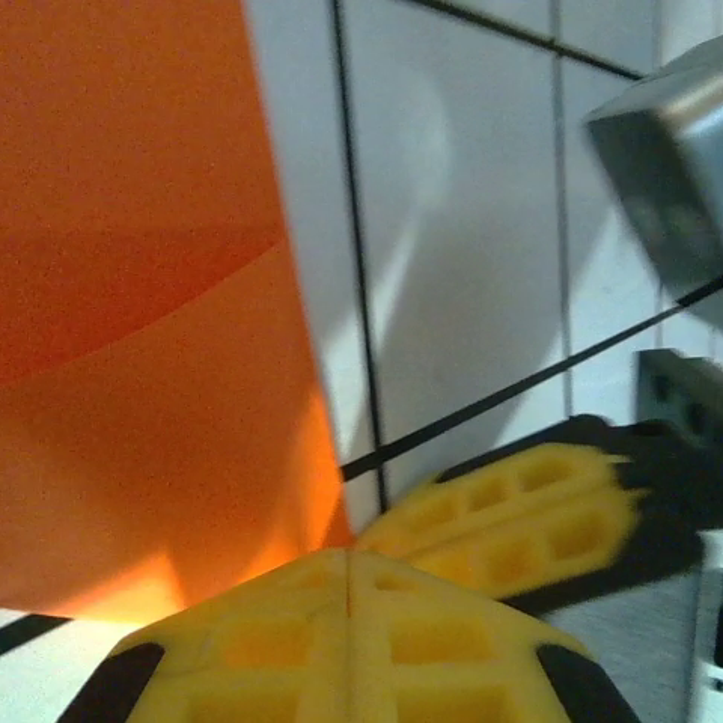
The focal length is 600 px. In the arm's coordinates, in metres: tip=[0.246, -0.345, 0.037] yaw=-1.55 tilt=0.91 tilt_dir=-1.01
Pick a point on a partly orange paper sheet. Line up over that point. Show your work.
Partly orange paper sheet: pixel (91, 437)
Going straight down, the gripper lands at: (259, 552)
Error right in the picture ≈ -0.031 m
Error up in the picture ≈ 0.025 m
Picture right, in the arm's axes = (cos(yaw), sin(yaw)) = (cos(-1.55), sin(-1.55)) = (0.021, -1.000)
Picture up, in the arm's axes = (-sin(yaw), cos(yaw)) = (1.000, 0.021)
Move = error right × picture right + error up × picture up = -0.031 × (0.021, -1.000) + 0.025 × (1.000, 0.021) = (0.024, 0.032) m
Goal = tip + move = (0.246, -0.345) + (0.024, 0.032) = (0.270, -0.313) m
Length of the move = √(0.024² + 0.032²) = 0.040 m
Lined up before the move (within 0.02 m)? 0.040 ≥ 0.02, so no
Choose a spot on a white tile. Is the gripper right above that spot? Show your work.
White tile: pixel (452, 98)
Going straight down, the gripper lands at: (259, 552)
Error right in the picture ≈ 0.060 m
Error up in the picture ≈ 0.098 m
Picture right, in the arm's axes = (cos(yaw), sin(yaw)) = (cos(-1.55), sin(-1.55)) = (0.021, -1.000)
Picture up, in the arm's axes = (-sin(yaw), cos(yaw)) = (1.000, 0.021)
Move = error right × picture right + error up × picture up = 0.060 × (0.021, -1.000) + 0.098 × (1.000, 0.021) = (0.099, -0.058) m
Goal = tip + move = (0.246, -0.345) + (0.099, -0.058) = (0.345, -0.403) m
Length of the move = √(0.099² + (-0.058)²) = 0.115 m
Lined up (within 0.02 m)? 0.115 ≥ 0.02, so no
